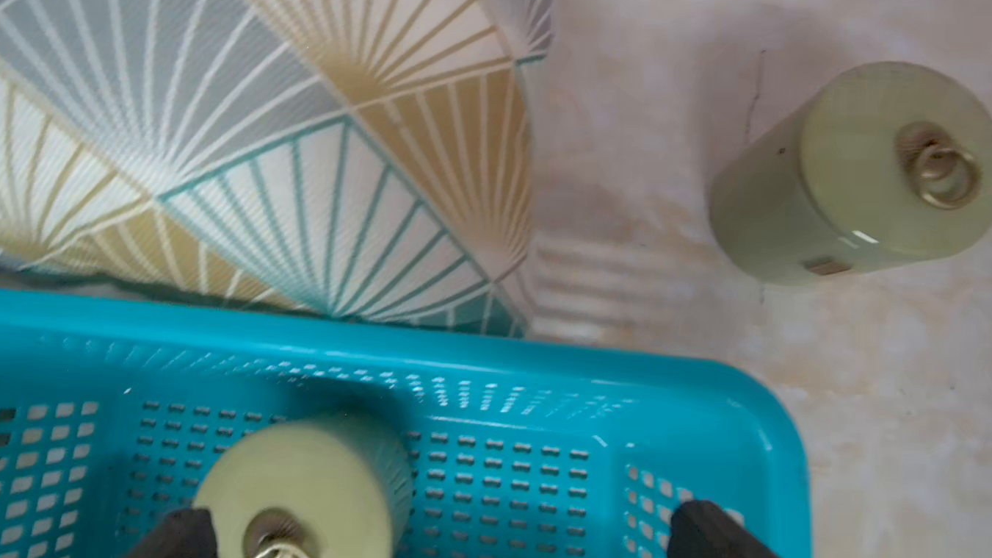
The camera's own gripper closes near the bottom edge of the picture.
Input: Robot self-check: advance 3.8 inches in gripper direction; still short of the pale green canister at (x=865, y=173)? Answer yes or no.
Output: Yes
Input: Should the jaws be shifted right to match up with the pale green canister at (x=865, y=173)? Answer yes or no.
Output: Yes
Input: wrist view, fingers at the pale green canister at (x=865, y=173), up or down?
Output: Nudge it up.
